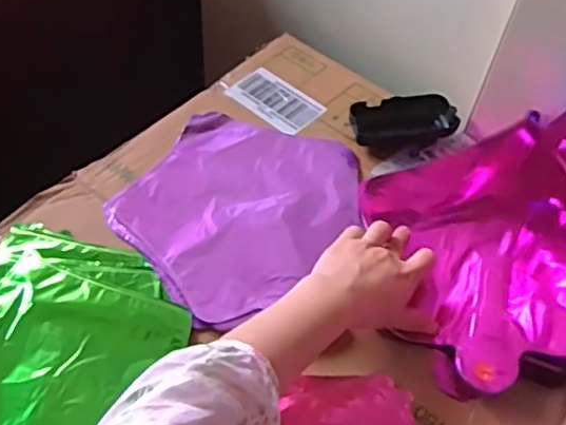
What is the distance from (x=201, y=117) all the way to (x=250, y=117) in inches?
2.09

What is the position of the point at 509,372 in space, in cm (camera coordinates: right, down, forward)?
(17.9, 12.8, 53.8)

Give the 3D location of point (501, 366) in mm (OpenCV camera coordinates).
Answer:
(174, 124, 542)

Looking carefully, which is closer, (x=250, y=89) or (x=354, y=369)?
(x=354, y=369)

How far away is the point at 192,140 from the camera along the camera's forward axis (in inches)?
26.88

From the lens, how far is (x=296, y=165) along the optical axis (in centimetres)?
67.5

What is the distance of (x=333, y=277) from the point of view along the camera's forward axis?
50.0cm

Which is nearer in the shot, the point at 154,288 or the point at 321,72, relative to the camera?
the point at 154,288

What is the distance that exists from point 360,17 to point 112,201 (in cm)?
48.7

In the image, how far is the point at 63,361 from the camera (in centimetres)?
52.7

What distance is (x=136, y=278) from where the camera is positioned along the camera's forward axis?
579 millimetres

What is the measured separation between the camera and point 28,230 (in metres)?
0.614

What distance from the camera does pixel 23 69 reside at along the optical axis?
3.621ft

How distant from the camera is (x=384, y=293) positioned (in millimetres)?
527

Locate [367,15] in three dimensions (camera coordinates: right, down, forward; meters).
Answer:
(0.113, -0.271, 0.924)

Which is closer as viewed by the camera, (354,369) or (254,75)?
(354,369)

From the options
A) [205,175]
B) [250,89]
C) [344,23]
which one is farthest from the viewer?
[344,23]

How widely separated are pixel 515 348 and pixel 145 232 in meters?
0.336

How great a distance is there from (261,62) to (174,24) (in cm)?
49.4

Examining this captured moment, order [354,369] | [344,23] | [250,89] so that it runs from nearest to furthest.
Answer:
1. [354,369]
2. [250,89]
3. [344,23]

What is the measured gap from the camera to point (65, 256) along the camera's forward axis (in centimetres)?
59.7

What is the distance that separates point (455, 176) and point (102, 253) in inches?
13.41

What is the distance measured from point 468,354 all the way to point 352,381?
98 mm
